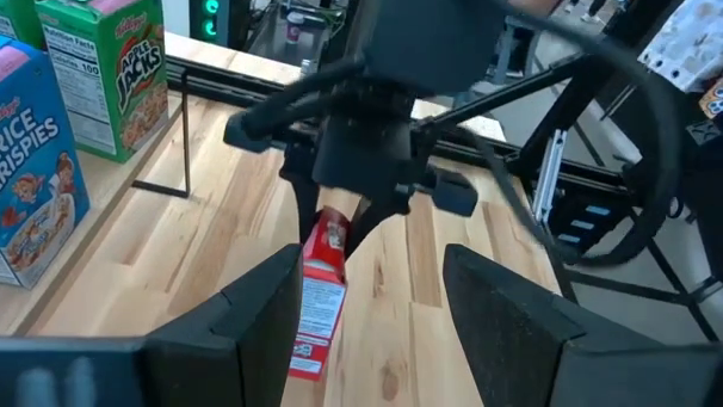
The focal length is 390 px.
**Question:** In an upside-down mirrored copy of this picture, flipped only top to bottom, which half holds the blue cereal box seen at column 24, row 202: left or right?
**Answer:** Left.

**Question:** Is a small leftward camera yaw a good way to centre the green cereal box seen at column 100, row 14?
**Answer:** Yes.

